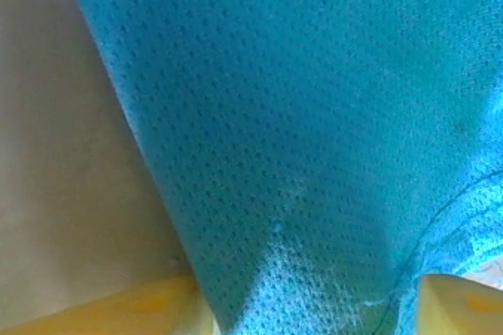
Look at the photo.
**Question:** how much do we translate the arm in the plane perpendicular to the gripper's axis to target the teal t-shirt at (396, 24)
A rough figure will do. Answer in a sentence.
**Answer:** Lining the jaws up with the teal t-shirt requires a translation of 1 cm to the right and 4 cm up.

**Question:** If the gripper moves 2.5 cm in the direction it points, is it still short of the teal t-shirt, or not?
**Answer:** No

